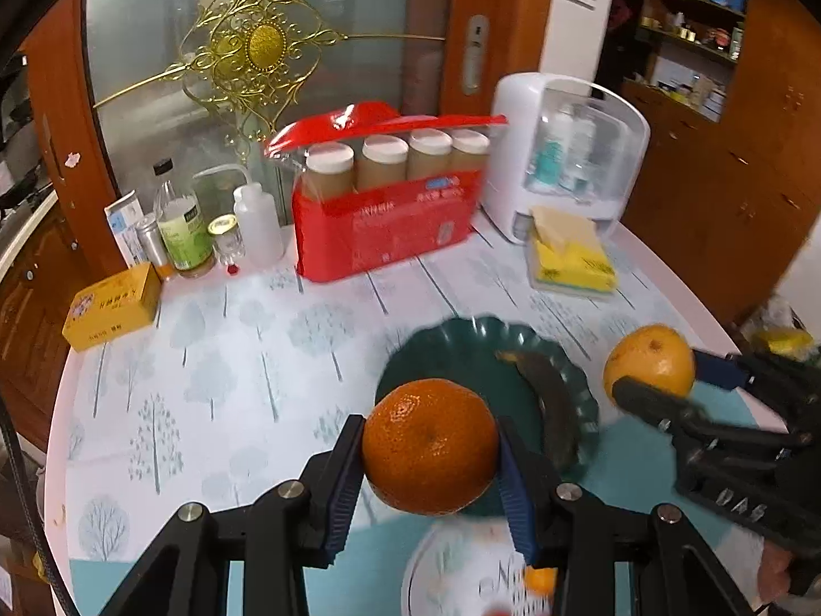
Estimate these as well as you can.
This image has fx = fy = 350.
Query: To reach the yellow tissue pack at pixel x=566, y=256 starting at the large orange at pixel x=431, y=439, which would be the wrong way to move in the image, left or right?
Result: Left
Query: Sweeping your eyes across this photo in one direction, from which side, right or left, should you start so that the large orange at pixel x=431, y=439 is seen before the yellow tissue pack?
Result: Left
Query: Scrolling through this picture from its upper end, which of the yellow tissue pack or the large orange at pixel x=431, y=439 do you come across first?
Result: The yellow tissue pack
